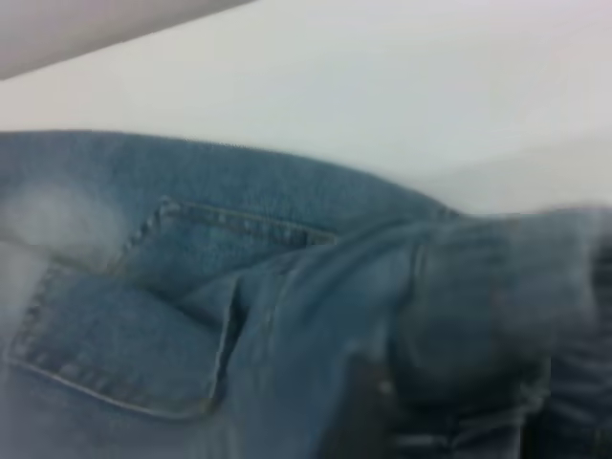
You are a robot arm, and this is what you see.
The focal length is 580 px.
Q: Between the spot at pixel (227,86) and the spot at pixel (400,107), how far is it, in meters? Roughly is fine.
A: About 0.10 meters.
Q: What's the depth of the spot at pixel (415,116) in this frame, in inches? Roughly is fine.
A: About 10 inches.
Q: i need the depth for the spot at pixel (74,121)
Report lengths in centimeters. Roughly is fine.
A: About 36 centimeters.
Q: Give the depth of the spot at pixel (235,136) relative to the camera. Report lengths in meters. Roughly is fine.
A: About 0.29 meters.
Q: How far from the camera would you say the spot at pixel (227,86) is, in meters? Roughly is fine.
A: About 0.30 meters.
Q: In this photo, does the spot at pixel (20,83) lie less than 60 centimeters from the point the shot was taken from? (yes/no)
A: Yes.
